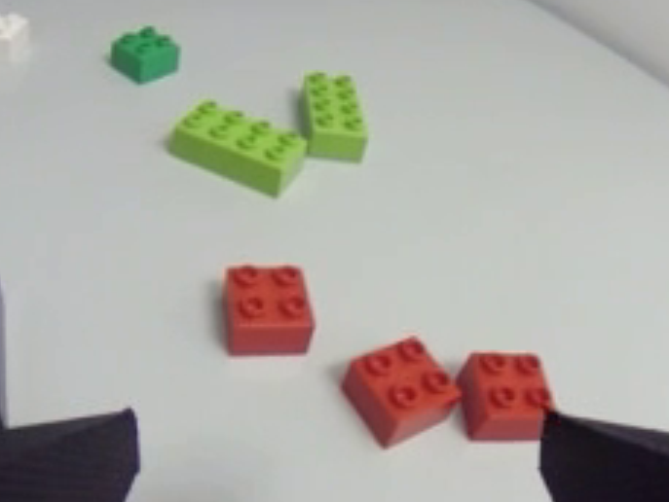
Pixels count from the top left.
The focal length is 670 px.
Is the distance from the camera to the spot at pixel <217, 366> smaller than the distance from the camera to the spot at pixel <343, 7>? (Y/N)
Y
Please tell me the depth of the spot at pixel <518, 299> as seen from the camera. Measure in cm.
about 31.8 centimeters
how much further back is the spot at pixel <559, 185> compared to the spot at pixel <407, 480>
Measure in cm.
about 17.2 centimeters
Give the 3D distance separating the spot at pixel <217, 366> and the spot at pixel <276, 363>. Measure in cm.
about 2.3 centimeters
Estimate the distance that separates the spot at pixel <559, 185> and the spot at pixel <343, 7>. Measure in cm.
about 25.2 centimeters
